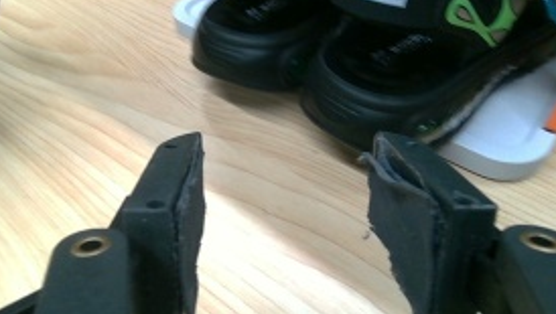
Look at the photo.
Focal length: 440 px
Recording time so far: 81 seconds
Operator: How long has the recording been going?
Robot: The recording has been going for 81 seconds.
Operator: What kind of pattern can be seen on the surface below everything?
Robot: It has a light wood grain with streaky lines running across it.
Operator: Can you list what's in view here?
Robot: There is a pair of black shoes, a white tray-like object, something bright green, and two dark gripper fingers over a wooden surface.
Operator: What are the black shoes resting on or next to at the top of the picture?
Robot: A white tray-like object
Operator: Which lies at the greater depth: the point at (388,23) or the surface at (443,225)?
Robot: The point at (388,23)
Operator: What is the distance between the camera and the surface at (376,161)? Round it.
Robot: 10 centimetres
